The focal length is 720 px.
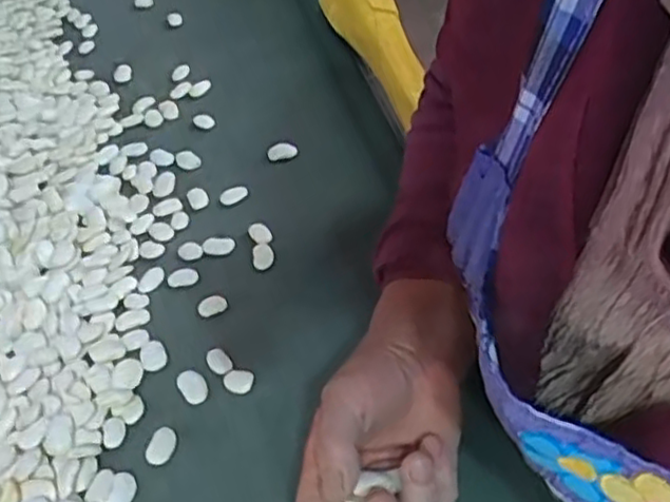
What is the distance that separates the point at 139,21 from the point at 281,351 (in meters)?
0.490

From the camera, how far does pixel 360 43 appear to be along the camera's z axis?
0.681 meters

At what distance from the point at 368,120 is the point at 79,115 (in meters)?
0.271

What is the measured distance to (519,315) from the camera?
0.919ft

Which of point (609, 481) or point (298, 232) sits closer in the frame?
point (609, 481)

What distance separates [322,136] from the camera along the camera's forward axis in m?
0.625

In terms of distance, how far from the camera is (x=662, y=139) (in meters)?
0.237

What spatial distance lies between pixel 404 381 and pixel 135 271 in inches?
10.08

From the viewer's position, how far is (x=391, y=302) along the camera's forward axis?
1.339ft

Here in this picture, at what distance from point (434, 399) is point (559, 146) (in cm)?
17.5

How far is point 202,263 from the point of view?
1.798 ft

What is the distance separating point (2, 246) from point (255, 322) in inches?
8.54

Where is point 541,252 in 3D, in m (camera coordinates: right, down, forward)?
(0.076, 0.001, 0.268)

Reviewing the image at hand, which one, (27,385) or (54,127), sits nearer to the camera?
(27,385)

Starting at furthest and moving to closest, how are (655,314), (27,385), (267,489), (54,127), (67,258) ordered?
(54,127)
(67,258)
(27,385)
(267,489)
(655,314)

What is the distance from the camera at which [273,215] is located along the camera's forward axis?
1.881 ft

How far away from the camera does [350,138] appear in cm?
62.4

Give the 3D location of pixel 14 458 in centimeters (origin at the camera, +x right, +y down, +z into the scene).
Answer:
(-20.1, 13.0, 44.3)

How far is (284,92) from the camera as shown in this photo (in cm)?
68.2

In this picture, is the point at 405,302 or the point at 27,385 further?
the point at 27,385

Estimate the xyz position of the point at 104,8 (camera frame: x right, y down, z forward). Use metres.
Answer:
(-0.263, -0.277, 0.812)

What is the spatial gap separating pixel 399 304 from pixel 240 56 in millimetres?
442

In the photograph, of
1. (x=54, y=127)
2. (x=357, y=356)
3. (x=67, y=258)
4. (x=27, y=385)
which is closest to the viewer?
(x=357, y=356)
